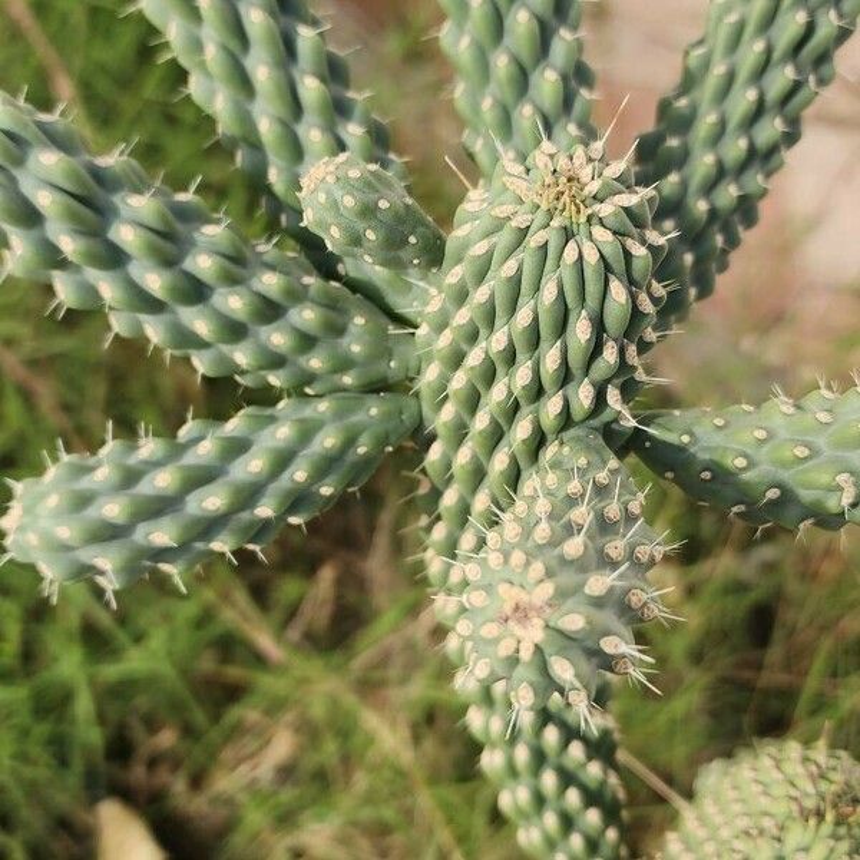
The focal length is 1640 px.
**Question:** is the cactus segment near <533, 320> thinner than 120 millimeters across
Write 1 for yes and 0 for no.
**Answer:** 1

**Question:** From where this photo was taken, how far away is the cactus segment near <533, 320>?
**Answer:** 356 millimeters.

